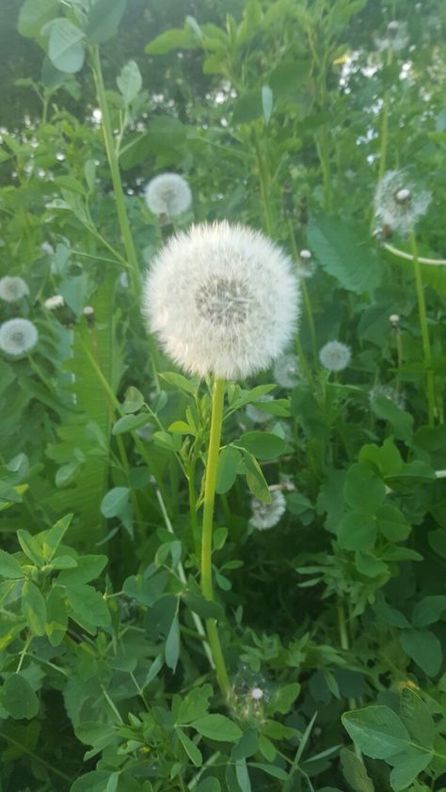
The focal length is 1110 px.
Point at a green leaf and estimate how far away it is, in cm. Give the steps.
Location: (345, 253)
Edges: (316, 218), (374, 288)
Size in the image = √((374 − 316)² + (288 − 218)²) = 91 px
Actual size ≈ 4.4 cm
Depth = focal length × actual size ÷ size in the image = 1110 × 4.4 ÷ 91 = 53.7 cm
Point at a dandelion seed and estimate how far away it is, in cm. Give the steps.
Location: (222, 301)
Edges: (171, 239), (271, 363)
Size in the image = √((271 − 171)² + (363 − 239)²) = 159 px
Actual size ≈ 5.2 cm
Depth = focal length × actual size ÷ size in the image = 1110 × 5.2 ÷ 159 = 36.3 cm
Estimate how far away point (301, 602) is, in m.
0.489
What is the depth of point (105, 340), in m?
0.528
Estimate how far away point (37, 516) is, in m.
0.512
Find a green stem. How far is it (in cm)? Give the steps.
Location: (207, 528)
Edges: (215, 378), (224, 694)
Size in the image = √((224 − 215)² + (694 − 378)²) = 316 px
Actual size ≈ 10.4 cm
Depth = focal length × actual size ÷ size in the image = 1110 × 10.4 ÷ 316 = 36.5 cm
